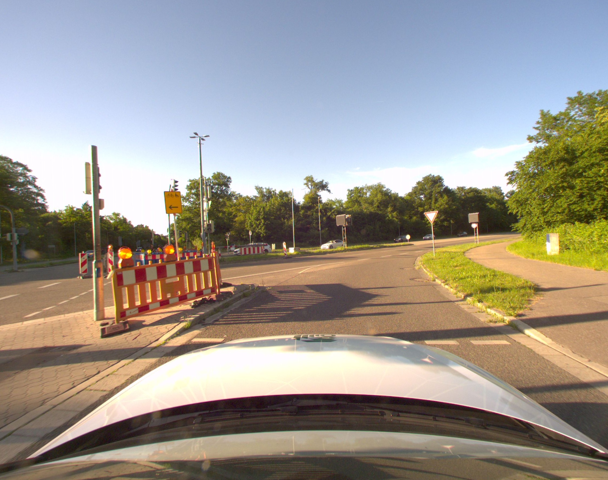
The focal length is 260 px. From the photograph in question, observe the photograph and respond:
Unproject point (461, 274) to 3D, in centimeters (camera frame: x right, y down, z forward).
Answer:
(520, 114, 847)

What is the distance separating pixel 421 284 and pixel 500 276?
2439mm

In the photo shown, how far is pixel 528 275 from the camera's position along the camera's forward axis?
7870 millimetres

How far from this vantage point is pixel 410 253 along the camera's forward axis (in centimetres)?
2071

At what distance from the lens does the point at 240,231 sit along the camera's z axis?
5237cm

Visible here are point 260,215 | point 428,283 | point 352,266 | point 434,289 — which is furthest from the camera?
point 260,215

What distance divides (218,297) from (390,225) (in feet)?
224

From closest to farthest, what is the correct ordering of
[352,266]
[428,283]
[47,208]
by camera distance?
[428,283]
[352,266]
[47,208]

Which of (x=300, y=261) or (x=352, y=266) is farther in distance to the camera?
(x=300, y=261)

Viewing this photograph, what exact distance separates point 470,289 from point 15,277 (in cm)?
2360

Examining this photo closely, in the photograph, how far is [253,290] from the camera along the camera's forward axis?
7640 millimetres

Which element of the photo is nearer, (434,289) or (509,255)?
(434,289)

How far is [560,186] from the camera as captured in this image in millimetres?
17232

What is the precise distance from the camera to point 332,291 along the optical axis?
7.25 metres

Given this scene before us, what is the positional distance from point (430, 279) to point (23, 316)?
1090 centimetres

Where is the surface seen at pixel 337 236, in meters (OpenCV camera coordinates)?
(7.56, -0.85, 58.69)

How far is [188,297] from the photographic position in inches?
230

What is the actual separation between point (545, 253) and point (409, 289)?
29.7ft

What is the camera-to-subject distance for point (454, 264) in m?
11.3

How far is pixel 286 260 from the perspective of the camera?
748 inches

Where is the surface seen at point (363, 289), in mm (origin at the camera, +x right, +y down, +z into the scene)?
(1729, 1409, 7508)

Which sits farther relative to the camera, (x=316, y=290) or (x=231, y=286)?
(x=231, y=286)

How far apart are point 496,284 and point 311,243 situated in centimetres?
4726
